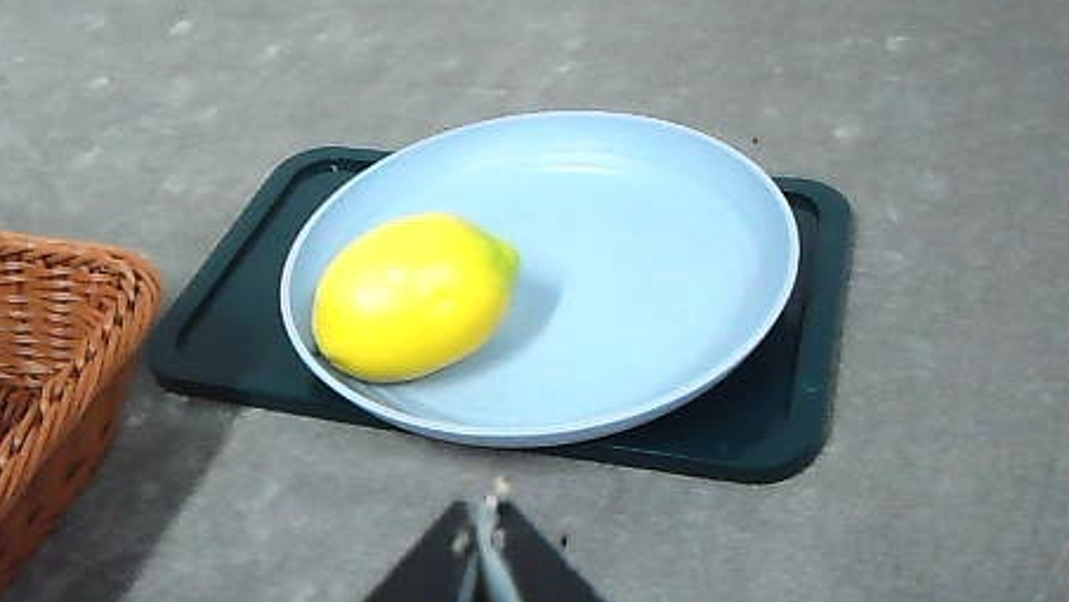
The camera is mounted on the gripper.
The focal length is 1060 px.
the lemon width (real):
0.070 m
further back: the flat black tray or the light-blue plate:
the light-blue plate
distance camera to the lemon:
0.367 m
